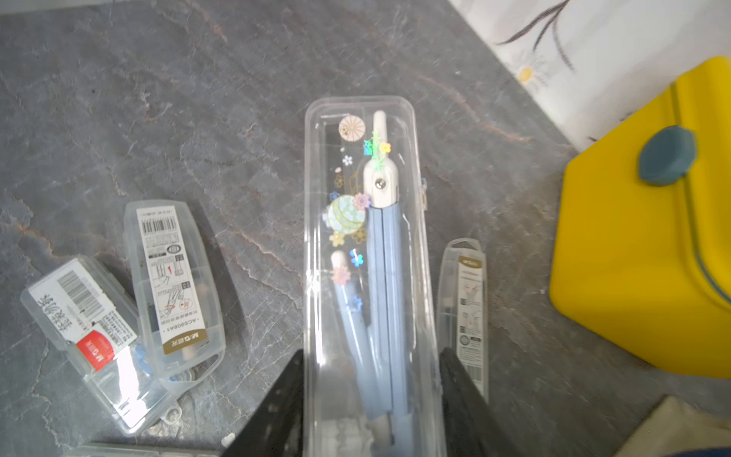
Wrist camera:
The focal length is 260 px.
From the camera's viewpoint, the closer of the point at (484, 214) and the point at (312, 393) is the point at (312, 393).
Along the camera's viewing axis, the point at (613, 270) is 22.1 centimetres out.
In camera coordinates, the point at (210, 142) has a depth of 27.2 centimetres.
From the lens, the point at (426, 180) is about 31.0 centimetres away.
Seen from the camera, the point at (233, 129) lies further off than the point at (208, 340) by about 9.8 centimetres.
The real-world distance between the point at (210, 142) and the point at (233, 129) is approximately 2.8 centimetres.
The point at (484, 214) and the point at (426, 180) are 7.8 centimetres apart.
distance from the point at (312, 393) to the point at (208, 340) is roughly 13.7 centimetres
